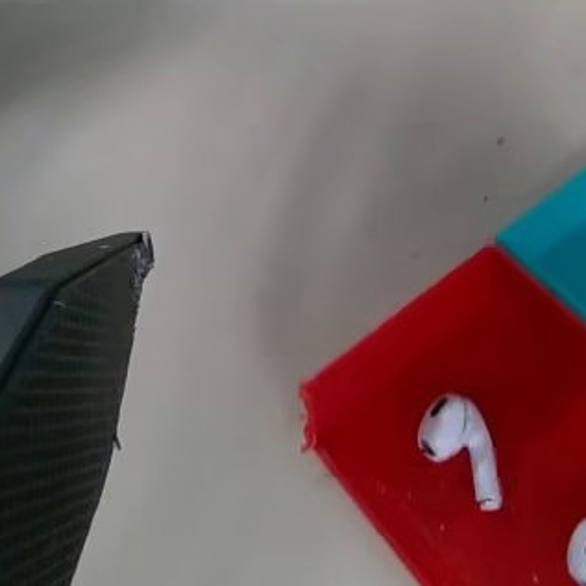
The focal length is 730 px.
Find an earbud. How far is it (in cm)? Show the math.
Position in the image: (450, 427)
Edges: (429, 410), (498, 479)
Size in the image = √((498 − 429)² + (479 − 410)²) = 98 px
True size ≈ 2.7 cm
Depth = focal length × true size ÷ size in the image = 730 × 2.7 ÷ 98 = 20.1 cm
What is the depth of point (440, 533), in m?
0.200
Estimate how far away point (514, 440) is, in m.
0.213
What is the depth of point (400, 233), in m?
0.271
